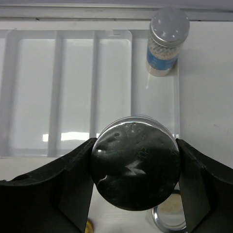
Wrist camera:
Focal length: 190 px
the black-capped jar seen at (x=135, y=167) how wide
roughly 2.2 in
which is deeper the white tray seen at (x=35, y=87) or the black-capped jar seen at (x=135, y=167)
the white tray
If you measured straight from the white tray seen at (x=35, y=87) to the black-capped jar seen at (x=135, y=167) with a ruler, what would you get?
roughly 15.0 in
